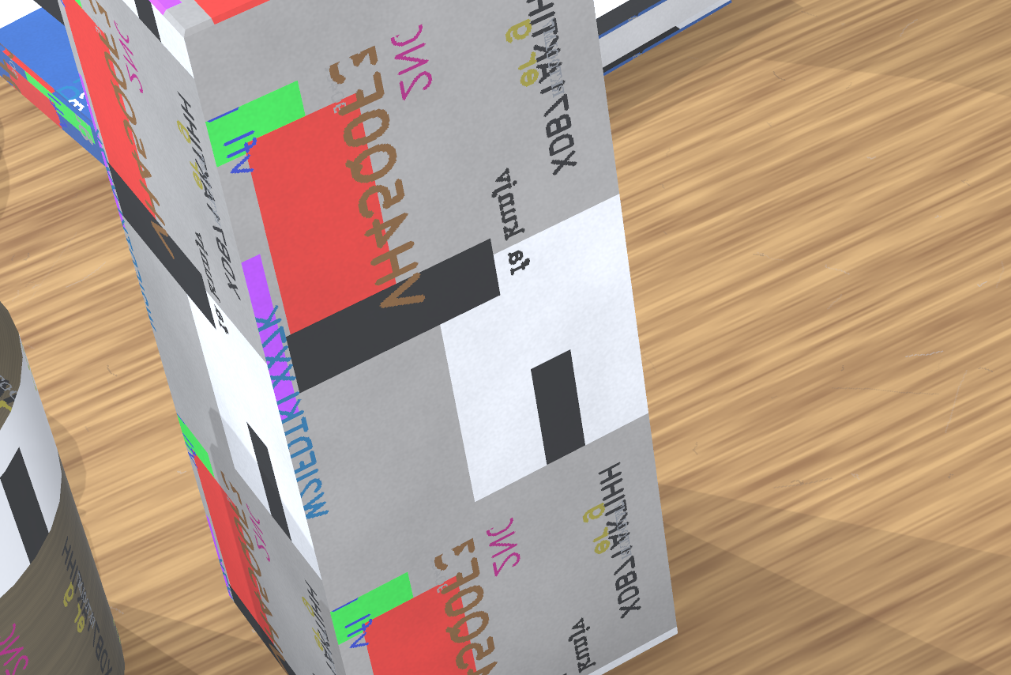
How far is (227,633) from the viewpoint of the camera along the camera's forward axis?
0.613 meters

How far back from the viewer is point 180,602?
0.622 meters

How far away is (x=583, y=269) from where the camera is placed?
52.1cm

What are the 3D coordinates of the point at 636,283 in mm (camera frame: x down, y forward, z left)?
(-13, 680, -32)

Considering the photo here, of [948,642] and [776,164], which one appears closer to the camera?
[948,642]

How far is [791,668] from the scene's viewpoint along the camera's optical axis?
58.5 centimetres

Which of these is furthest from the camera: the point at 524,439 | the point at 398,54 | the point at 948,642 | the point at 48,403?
the point at 48,403

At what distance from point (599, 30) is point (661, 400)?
0.128m

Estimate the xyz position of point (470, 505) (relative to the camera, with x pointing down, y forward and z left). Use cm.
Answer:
(3.2, 54.0, 0.7)

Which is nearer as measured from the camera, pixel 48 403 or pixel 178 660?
pixel 178 660

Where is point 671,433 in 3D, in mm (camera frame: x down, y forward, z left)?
(22, 641, -38)

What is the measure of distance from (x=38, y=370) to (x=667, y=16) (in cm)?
19.3

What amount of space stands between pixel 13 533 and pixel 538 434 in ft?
0.334

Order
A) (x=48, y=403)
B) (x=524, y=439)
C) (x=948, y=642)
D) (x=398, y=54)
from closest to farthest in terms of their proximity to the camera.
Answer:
(x=398, y=54), (x=524, y=439), (x=948, y=642), (x=48, y=403)

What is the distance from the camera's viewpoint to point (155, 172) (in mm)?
504

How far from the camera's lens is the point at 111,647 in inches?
23.23

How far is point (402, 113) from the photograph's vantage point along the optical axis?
0.477 m

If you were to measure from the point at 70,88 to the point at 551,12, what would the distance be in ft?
0.958

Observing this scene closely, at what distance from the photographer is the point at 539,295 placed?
518 millimetres

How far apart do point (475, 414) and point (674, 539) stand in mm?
103

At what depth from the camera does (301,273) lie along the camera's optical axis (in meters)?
0.485

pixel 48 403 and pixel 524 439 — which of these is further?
pixel 48 403

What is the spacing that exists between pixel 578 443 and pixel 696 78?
0.213 meters
